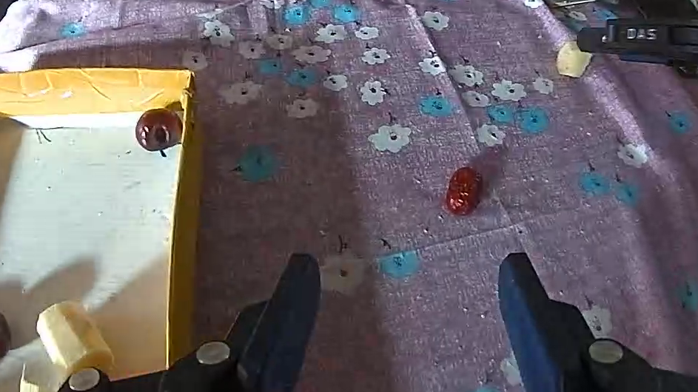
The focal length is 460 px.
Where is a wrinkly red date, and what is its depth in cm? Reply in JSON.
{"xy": [464, 190], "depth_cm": 25.5}
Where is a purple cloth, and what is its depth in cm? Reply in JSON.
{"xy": [361, 56], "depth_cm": 32.9}
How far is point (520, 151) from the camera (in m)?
0.299
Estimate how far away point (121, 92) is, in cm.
23.6
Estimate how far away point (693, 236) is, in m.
0.274
